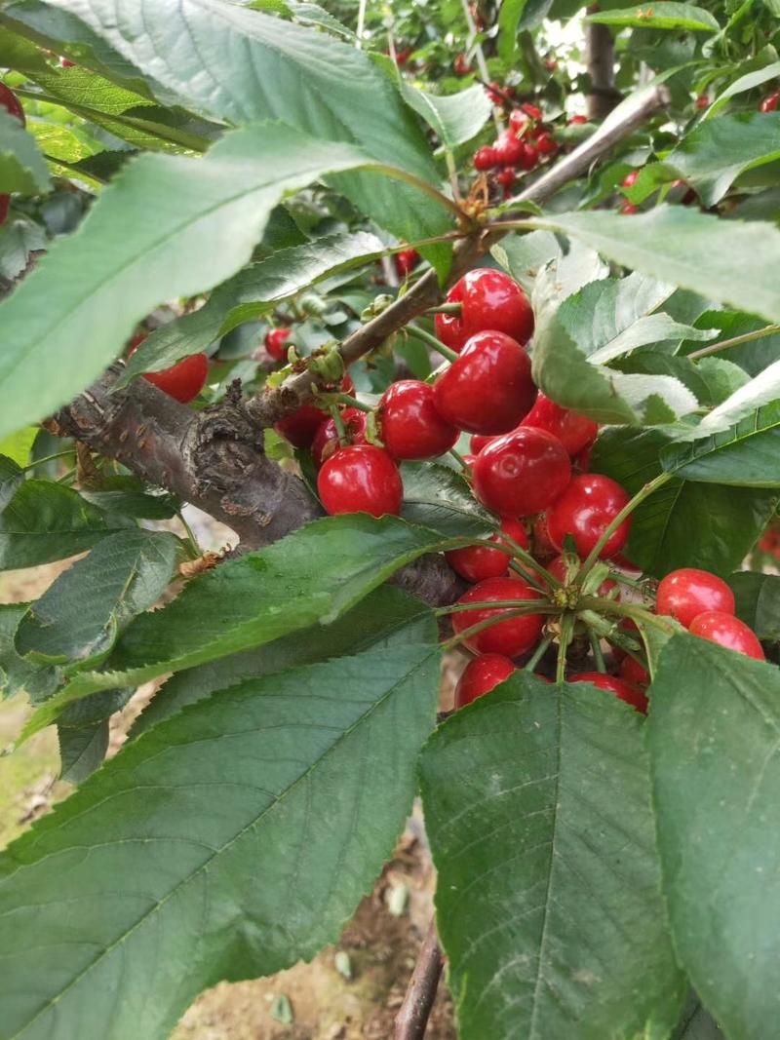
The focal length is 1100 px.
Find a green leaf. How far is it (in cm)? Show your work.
Pixel: (258, 600)
Edges: (27, 725), (461, 538)
Span in the image = √((461 - 27)² + (725 - 538)²) = 473 px
Physical span ≈ 10.3 cm
Distance = focal length × physical span / span in the image = 1100 × 10.3 / 473 = 24.0 cm
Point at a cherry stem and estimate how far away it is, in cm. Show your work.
Pixel: (619, 521)
Edges: (576, 583), (661, 474)
Span in the image = √((661 - 576)² + (583 - 474)²) = 138 px
Physical span ≈ 3.3 cm
Distance = focal length × physical span / span in the image = 1100 × 3.3 / 138 = 26.3 cm
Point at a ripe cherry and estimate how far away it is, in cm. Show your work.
Pixel: (487, 385)
Edges: (450, 445), (518, 343)
Span in the image = √((518 - 450)² + (445 - 343)²) = 123 px
Physical span ≈ 2.8 cm
Distance = focal length × physical span / span in the image = 1100 × 2.8 / 123 = 25.0 cm
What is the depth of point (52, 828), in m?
0.213
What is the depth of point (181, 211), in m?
0.181
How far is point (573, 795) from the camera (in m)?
0.220
